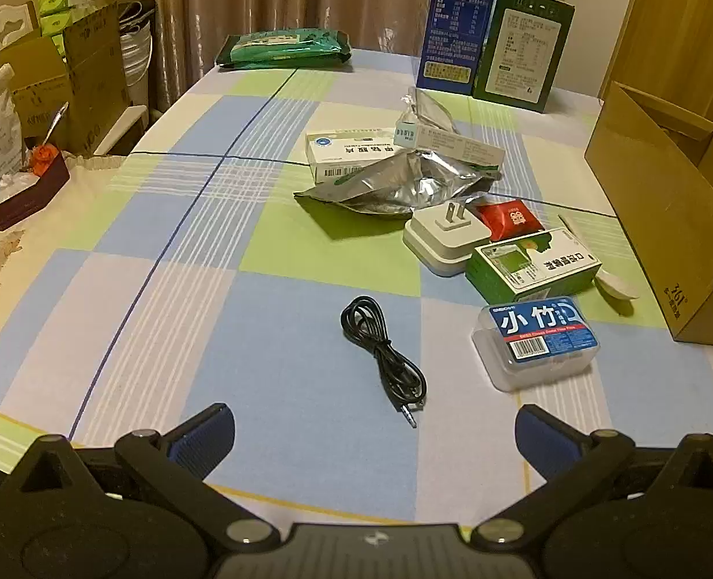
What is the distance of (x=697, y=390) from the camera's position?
0.926 feet

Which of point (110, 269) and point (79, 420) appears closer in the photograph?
point (79, 420)

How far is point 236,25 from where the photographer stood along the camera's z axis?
1387 mm

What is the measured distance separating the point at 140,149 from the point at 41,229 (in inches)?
20.36

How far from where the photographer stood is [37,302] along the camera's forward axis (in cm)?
29.2

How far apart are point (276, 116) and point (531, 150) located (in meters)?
0.34

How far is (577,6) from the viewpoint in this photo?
0.80 meters

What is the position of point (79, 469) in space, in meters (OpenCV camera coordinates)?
(-0.057, 0.036, 0.069)

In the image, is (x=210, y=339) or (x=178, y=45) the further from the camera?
(x=178, y=45)

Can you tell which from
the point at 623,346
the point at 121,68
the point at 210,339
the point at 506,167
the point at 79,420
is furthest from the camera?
the point at 121,68

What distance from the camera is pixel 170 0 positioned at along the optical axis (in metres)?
1.24

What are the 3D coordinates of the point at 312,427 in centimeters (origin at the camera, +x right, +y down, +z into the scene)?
(-2.7, 8.3, 25.1)

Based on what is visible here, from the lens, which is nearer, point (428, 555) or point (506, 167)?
point (428, 555)

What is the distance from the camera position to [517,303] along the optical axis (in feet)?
0.96

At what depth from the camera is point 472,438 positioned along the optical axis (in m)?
0.25

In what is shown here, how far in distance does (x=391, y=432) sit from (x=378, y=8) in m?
1.57

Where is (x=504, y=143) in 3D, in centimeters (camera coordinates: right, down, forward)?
(19.7, -20.0, 53.5)

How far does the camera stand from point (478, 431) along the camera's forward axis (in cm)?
25.5

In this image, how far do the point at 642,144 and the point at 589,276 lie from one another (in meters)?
0.19

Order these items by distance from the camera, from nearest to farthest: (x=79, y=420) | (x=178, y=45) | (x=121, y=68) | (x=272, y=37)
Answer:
(x=79, y=420) < (x=272, y=37) < (x=121, y=68) < (x=178, y=45)

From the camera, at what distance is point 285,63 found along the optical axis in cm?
64.0

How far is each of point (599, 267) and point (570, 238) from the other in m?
0.04

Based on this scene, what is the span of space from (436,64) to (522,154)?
0.21 metres
